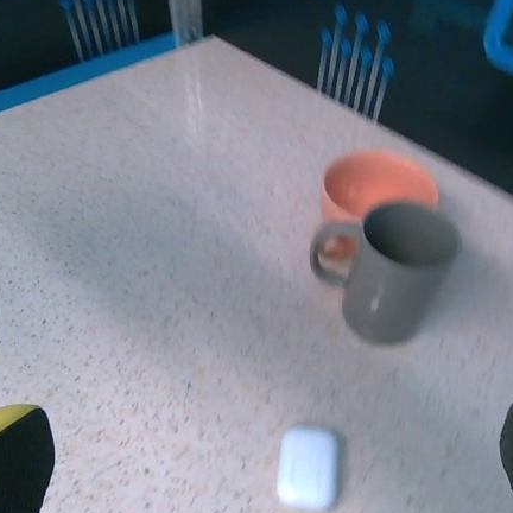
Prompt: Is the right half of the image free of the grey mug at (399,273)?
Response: no

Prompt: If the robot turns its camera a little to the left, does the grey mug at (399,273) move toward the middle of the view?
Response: no

